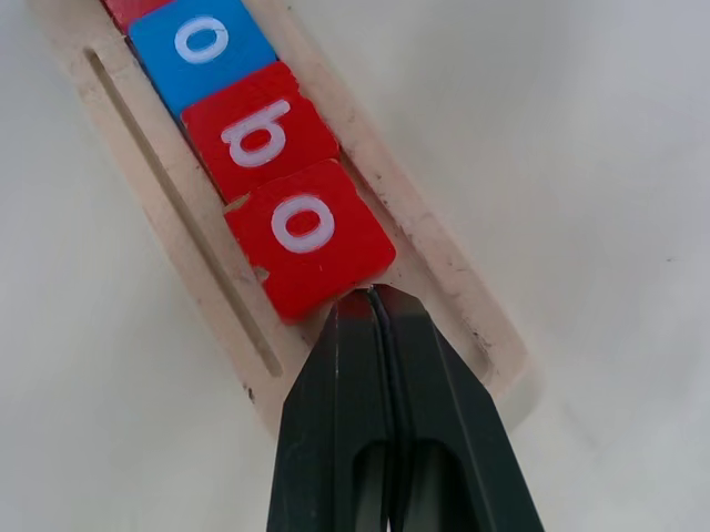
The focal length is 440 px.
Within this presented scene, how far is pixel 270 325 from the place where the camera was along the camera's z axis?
0.106m

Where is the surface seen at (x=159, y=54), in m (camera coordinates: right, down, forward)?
(-0.051, -0.057, 0.116)

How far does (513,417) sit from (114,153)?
12.5 centimetres

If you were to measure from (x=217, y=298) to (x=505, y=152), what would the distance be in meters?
0.086

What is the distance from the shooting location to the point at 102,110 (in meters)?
0.123

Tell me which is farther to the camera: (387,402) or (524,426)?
(524,426)

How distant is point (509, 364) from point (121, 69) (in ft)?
0.431

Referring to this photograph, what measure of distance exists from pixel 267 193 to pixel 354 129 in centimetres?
3.2

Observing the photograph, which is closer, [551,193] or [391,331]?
[391,331]

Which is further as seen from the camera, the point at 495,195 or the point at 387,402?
the point at 495,195

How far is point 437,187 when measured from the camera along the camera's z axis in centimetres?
11.8

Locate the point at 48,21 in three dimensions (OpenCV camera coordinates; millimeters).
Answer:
(-89, -72, 129)

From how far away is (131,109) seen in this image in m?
0.121

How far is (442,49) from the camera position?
0.129 metres

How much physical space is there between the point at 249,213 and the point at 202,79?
0.040 metres

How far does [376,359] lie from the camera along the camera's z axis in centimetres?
6.8

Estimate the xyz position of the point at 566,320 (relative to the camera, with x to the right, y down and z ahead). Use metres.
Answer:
(0.055, 0.014, 0.110)

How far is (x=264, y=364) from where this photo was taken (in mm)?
105

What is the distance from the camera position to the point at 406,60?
0.128 m

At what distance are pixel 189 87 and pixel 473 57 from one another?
8.1cm

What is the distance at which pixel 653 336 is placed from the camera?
11.2 centimetres
